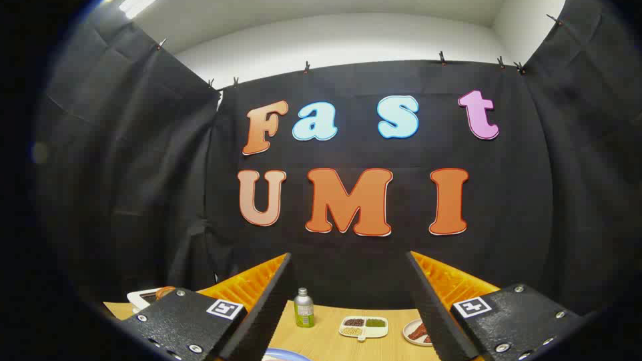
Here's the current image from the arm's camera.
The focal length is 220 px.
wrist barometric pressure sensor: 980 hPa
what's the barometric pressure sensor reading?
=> it's reading 980 hPa.
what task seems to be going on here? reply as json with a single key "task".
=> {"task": "handling food and dishes on a table"}
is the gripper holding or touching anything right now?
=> no, its fingers are open and there's nothing between them that it's gripping.
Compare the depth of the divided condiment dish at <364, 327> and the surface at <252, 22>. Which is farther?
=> surface at <252, 22>
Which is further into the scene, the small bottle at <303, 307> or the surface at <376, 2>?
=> surface at <376, 2>
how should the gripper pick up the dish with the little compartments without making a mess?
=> keep it level and move it slowly so the contents don't spill or mix.
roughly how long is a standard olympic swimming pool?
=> it's 50 metres long.
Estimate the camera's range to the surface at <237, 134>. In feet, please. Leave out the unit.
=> 4
